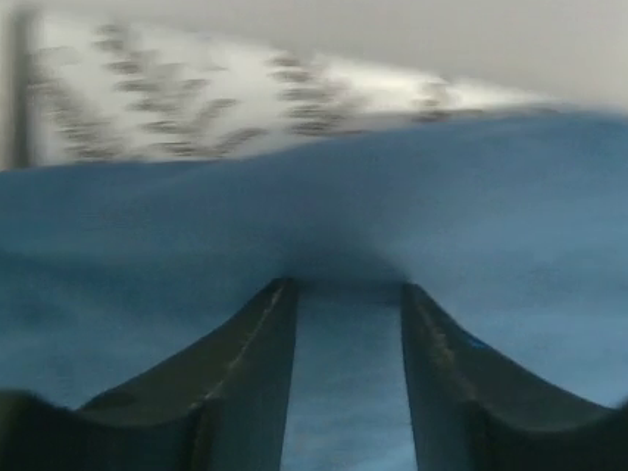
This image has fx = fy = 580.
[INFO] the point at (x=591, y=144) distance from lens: 13.4 centimetres
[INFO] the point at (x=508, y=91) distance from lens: 12.9 centimetres
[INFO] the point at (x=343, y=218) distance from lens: 14.4 centimetres
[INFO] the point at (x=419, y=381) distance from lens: 11.1 centimetres
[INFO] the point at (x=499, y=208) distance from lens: 14.2 centimetres
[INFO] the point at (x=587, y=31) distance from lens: 12.3 centimetres
